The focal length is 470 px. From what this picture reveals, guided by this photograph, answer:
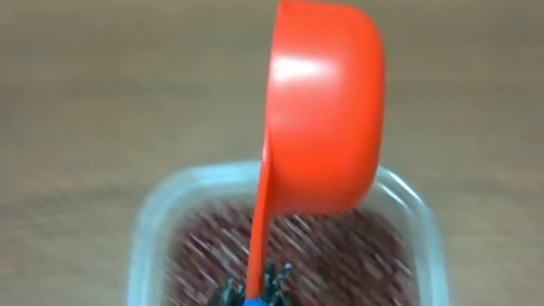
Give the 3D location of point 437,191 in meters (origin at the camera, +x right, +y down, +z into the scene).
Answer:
(0.116, 0.027, 0.327)

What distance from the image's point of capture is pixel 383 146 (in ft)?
1.138

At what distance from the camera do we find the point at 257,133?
361mm

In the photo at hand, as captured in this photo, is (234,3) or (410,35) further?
(234,3)

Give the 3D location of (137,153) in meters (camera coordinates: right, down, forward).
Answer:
(-0.104, 0.000, 0.363)

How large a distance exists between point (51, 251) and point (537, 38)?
1.351 feet

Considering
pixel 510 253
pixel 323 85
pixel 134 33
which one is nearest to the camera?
pixel 323 85

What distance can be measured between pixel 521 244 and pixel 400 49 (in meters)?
0.176

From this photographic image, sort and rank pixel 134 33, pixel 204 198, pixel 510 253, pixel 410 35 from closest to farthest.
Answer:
pixel 204 198 → pixel 510 253 → pixel 410 35 → pixel 134 33

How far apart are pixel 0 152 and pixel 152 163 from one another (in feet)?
0.420

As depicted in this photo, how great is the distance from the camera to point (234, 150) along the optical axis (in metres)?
0.356

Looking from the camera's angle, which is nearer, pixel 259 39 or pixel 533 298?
pixel 533 298

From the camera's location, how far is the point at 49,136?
1.239 feet

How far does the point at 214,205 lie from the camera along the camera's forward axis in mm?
281

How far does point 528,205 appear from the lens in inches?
12.49

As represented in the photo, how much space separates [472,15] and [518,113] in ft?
0.332

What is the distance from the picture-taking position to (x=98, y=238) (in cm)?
33.3

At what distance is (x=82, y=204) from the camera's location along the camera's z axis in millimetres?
347

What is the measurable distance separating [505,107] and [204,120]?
0.760 feet

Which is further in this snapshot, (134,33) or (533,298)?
(134,33)

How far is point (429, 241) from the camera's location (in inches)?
9.46

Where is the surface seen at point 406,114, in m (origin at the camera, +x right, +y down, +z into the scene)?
(0.103, -0.029, 0.358)

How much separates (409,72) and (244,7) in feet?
0.521
